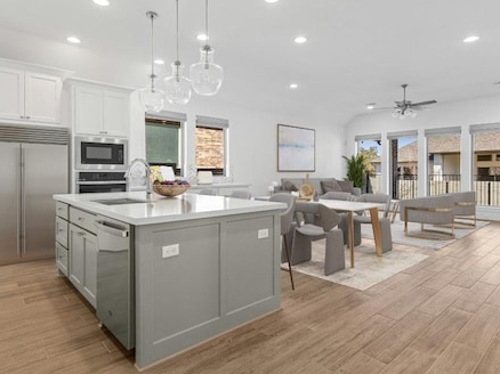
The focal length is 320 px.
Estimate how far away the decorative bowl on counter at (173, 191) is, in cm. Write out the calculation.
Opposite edges: (152, 188), (190, 187)
True span ≈ 36.2 cm
Apparent span = √((190 − 152)² + (188 − 187)²) = 38 px
Distance = focal length × true span / apparent span = 320 × 36.2 / 38 = 304.8 cm
